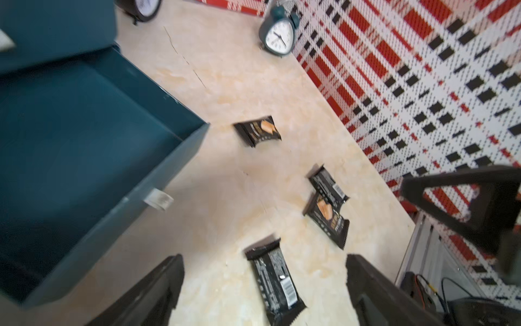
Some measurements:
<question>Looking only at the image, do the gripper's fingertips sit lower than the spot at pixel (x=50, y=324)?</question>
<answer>No.</answer>
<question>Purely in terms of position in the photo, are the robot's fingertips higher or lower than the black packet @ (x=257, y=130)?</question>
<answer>Lower.</answer>
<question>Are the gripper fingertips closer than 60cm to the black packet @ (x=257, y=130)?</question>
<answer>Yes.</answer>
